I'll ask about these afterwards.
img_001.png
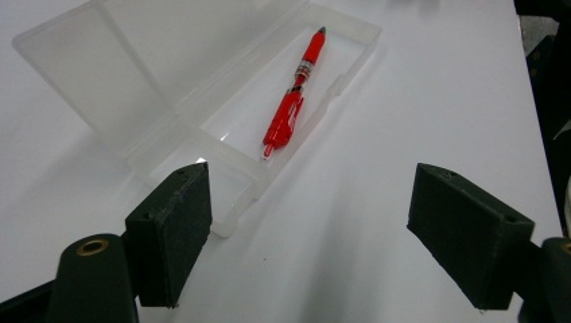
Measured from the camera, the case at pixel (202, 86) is 9.0 inches away.
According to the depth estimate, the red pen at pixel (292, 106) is 8.3 inches from the camera.
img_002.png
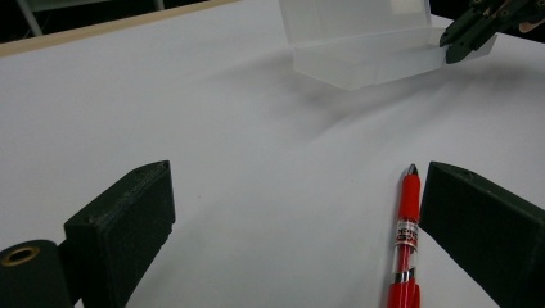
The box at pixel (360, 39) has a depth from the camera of 11.3 inches.
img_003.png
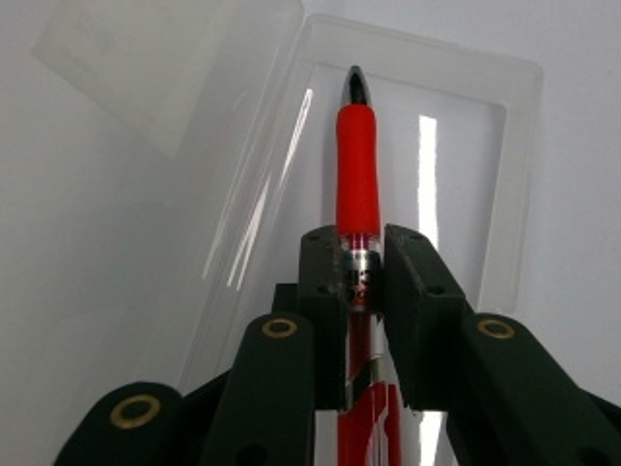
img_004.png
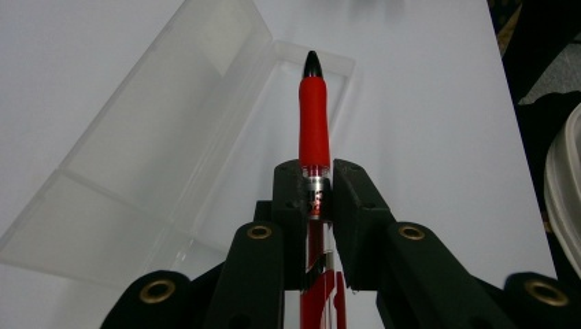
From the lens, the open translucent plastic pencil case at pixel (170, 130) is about 7.4 inches away.
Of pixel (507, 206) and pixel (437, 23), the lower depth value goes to pixel (507, 206).
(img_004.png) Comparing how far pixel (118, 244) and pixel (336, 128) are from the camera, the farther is pixel (336, 128).
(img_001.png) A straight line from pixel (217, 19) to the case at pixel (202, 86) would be 2.0 inches long.
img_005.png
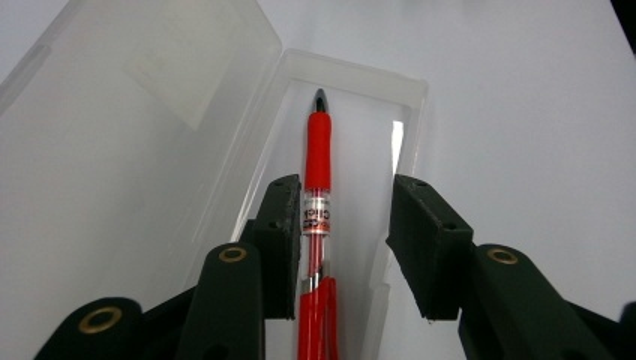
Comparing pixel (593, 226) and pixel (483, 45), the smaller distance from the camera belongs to pixel (593, 226).
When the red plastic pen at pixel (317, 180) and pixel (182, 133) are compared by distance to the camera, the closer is pixel (182, 133).
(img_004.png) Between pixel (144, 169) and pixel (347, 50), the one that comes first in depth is pixel (144, 169).
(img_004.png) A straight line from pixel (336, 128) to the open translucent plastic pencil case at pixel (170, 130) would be 4.8 inches long.
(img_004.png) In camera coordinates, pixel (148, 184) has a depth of 7.1 inches.
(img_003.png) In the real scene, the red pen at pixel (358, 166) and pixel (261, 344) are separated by 2.0 inches, point to point.
